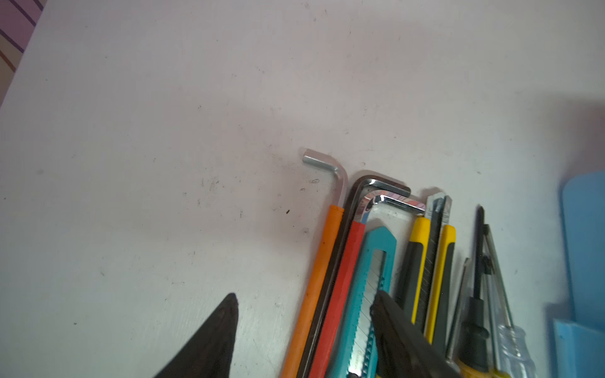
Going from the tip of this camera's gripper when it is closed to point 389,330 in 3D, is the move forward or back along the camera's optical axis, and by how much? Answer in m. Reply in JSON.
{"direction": "back", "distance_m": 0.017}

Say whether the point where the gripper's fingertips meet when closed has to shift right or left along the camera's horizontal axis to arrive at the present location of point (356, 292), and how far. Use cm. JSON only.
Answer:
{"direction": "right", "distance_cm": 3.9}

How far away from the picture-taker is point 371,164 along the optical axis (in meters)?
0.178

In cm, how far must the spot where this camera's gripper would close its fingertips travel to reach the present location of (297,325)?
7.8

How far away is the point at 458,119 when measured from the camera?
7.19 inches

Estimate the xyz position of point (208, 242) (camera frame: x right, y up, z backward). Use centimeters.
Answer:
(-7.6, -4.3, -16.8)

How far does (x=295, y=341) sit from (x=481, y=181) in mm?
191

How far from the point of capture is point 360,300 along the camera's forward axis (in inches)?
6.16

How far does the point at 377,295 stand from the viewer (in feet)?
0.298

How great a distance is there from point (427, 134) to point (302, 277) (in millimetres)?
153

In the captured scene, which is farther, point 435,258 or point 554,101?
point 554,101

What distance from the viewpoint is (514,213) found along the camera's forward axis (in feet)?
0.568

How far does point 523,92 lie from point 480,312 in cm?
17.9

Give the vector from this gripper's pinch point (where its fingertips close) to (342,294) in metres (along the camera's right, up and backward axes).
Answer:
(0.029, -0.025, -0.063)

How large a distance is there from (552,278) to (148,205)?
0.327m

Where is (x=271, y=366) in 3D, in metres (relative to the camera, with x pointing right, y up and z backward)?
(-0.025, -0.128, -0.159)

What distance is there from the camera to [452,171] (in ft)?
0.581

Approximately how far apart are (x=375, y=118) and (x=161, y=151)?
184 mm

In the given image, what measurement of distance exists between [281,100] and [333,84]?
0.048 meters

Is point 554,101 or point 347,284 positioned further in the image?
point 554,101

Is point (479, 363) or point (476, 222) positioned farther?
point (476, 222)

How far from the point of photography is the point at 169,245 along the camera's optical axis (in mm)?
168

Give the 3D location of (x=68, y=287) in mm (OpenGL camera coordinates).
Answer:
(-183, -74, -164)

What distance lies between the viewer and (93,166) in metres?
0.175

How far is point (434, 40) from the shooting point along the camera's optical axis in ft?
0.629
